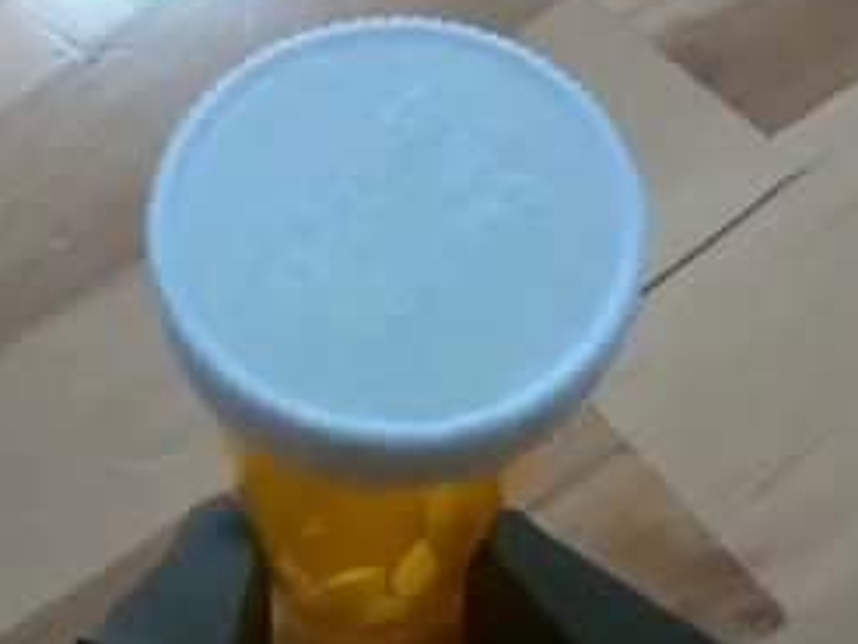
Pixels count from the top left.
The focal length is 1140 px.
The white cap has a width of 2.7 centimetres.
